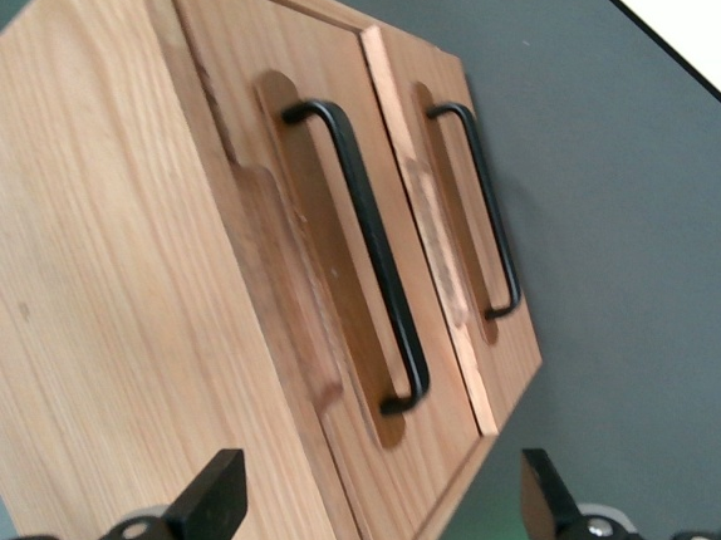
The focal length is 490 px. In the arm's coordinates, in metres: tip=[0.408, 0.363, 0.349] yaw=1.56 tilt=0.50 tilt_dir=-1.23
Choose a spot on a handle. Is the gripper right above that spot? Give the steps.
Handle: at (330, 113)
Spot straight below the gripper: (573, 245)
Offset right in the picture ≈ -0.072 m
Offset up in the picture ≈ 0.112 m
Picture right, in the arm's axes = (cos(yaw), sin(yaw)) = (cos(1.56), sin(1.56)) = (0.011, 1.000)
Picture up, in the arm's axes = (-sin(yaw), cos(yaw)) = (-1.000, 0.011)
Move = offset right × picture right + offset up × picture up = -0.072 × (0.011, 1.000) + 0.112 × (-1.000, 0.011) = (-0.113, -0.071) m
Goal = tip + move = (0.408, 0.363) + (-0.113, -0.071) = (0.295, 0.292) m
Length of the move = √((-0.113)² + (-0.071)²) = 0.133 m
Lined up (within 0.02 m)? 0.133 ≥ 0.02, so no
